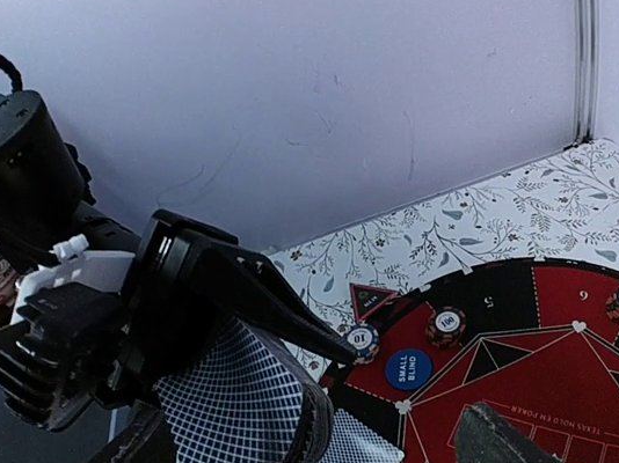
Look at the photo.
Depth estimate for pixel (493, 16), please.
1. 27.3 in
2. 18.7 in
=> 2
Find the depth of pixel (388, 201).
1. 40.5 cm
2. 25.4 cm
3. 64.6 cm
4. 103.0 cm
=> 3
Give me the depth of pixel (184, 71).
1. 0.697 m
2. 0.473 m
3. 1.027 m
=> 2
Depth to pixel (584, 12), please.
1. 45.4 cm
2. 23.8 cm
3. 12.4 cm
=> 1
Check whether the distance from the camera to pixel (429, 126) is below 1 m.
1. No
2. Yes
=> 2
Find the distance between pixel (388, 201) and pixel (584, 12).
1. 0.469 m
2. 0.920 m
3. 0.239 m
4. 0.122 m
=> 1
